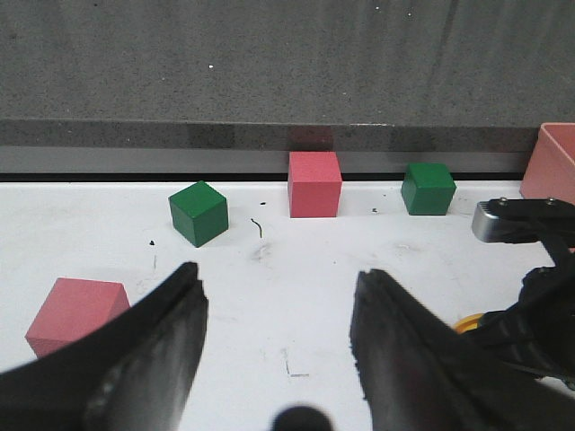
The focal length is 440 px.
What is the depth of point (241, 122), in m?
0.538
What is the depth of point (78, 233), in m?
0.514
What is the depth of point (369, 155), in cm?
58.4
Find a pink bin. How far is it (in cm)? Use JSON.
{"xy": [550, 174], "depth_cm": 53.6}
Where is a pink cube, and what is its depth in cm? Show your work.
Pixel: (314, 180)
Opposite edges: (315, 152), (315, 216)
Apparent size = 216 - 152 = 64 px
Physical size: about 8.1 cm
Depth = focal length * physical size / apparent size = 440 * 8.1 / 64 = 55.7 cm
